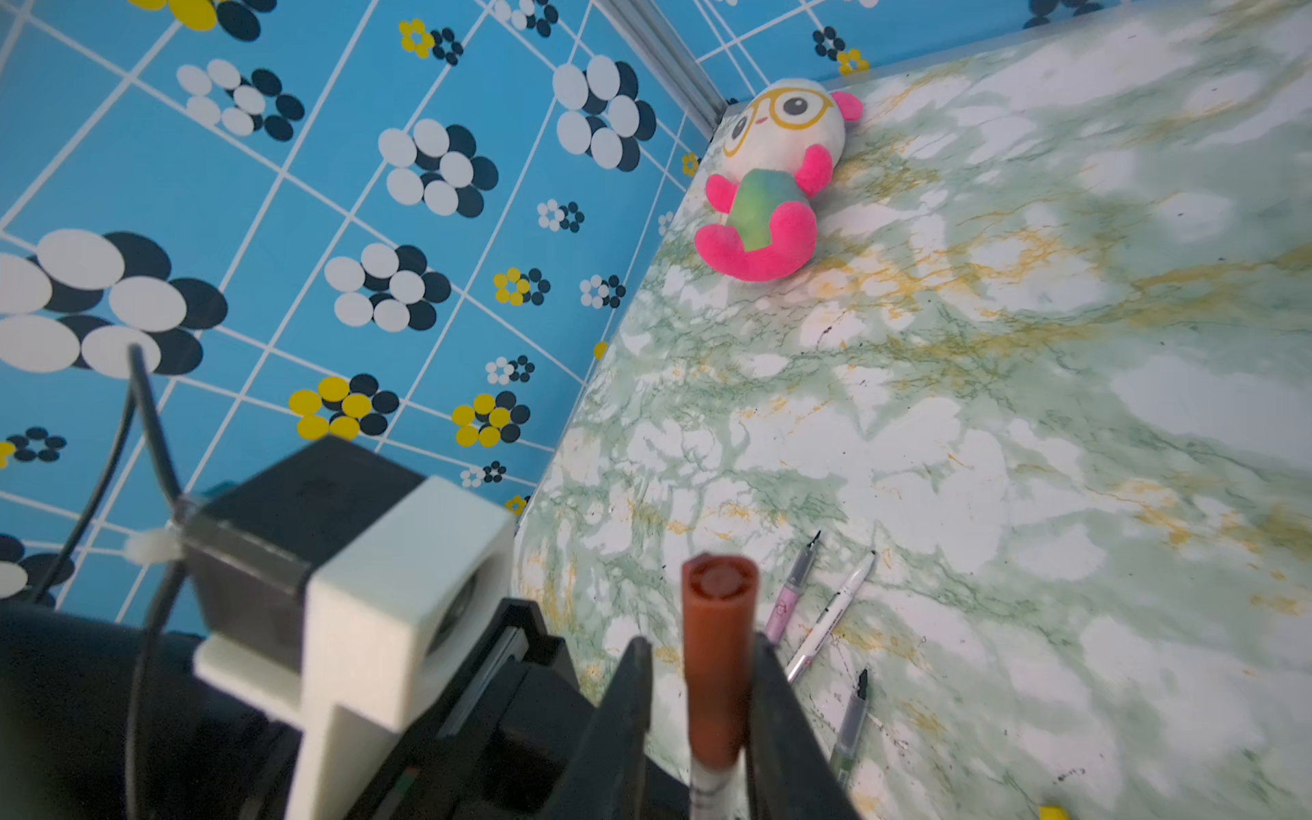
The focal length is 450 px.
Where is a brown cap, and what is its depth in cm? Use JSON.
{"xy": [721, 579], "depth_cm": 7.0}
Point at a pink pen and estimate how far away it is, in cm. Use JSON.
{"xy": [790, 593], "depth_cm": 32.0}
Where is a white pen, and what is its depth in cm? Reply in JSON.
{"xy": [840, 602], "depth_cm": 29.5}
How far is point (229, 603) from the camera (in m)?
0.08
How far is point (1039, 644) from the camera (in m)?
0.23
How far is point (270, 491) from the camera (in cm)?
8.2
